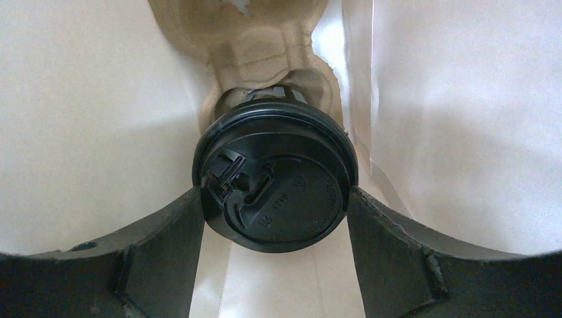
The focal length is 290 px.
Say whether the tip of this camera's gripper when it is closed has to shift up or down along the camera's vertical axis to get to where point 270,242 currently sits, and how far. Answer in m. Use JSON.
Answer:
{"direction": "down", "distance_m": 0.026}

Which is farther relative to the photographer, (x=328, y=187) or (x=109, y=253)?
(x=328, y=187)

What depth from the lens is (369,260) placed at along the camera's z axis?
0.364 ft

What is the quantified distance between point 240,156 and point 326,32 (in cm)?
14.7

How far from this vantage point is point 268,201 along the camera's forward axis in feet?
0.455

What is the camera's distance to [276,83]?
7.66 inches

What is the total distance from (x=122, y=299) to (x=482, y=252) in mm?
87

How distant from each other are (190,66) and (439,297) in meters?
0.212

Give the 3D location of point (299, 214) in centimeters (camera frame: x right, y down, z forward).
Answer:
(1.0, 2.8, 14.4)

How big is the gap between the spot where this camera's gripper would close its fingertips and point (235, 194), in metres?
0.024

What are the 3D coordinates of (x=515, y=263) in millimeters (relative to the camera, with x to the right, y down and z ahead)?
(36, 16, 43)

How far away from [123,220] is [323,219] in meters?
0.218

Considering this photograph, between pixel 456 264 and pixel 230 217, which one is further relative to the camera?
pixel 230 217

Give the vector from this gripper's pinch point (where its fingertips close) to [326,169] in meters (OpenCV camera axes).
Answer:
(0.023, -0.012, -0.017)

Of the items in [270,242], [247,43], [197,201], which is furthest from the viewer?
[247,43]

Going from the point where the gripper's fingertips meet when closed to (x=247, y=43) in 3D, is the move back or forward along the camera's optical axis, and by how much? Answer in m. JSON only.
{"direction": "forward", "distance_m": 0.034}

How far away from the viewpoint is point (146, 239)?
8.1cm

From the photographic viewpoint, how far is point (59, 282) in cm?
5.0

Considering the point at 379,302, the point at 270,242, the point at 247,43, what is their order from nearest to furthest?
the point at 379,302, the point at 270,242, the point at 247,43

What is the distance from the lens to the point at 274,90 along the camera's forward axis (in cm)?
19.4

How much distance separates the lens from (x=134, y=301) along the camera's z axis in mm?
73

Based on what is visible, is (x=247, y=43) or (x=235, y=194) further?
(x=247, y=43)

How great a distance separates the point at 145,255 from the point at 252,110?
7.7 cm

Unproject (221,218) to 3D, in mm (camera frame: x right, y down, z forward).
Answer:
(-28, 29, 141)

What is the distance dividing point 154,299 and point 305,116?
9.3 cm

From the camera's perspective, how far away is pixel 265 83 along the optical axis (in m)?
0.192

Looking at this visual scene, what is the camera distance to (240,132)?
0.419ft
